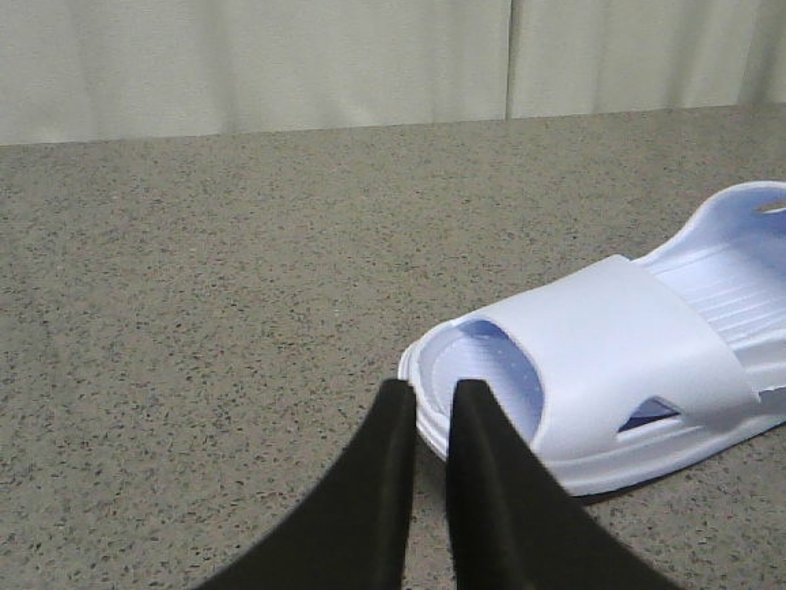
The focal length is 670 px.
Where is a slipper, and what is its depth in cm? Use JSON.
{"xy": [630, 369], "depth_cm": 26.3}
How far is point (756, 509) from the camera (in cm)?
27.0
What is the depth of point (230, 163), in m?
0.522
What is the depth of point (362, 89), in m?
0.588
